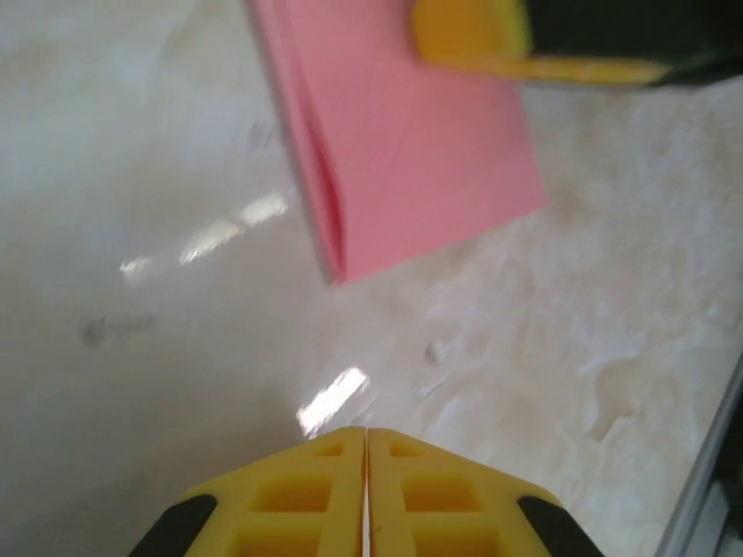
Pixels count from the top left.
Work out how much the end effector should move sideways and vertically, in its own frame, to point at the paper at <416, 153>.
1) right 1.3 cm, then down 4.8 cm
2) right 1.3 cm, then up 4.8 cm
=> 2) right 1.3 cm, then up 4.8 cm
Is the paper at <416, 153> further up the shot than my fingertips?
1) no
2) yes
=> 2) yes
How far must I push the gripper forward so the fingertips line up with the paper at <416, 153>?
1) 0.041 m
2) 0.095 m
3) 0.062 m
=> 3) 0.062 m
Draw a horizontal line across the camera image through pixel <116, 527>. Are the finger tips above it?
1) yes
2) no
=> 1) yes
